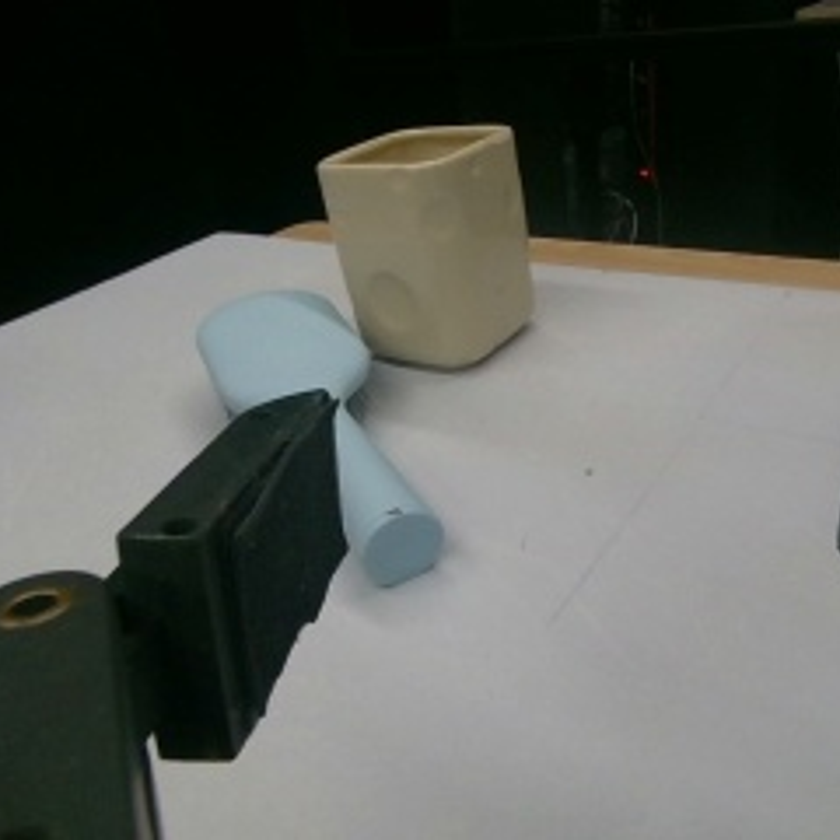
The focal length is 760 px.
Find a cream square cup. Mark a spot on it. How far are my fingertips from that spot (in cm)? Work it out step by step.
Where the fingertips would meet: at (590, 464), depth ≈ 11.2 cm
Cream square cup: at (421, 187), depth ≈ 34.1 cm
Forward = object depth - fingertip depth = 34.1 - 11.2 = 22.9 cm
Right of the fingertips ≈ -5.8 cm
Down from the fingertips ≈ -11.1 cm
Total distance = √(forward² + right² + down²) = √(22.9² + (-5.8)² + (-11.1)²) = 26.1 cm
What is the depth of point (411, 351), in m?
0.396
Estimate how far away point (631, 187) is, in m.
2.003
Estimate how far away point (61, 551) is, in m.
0.305
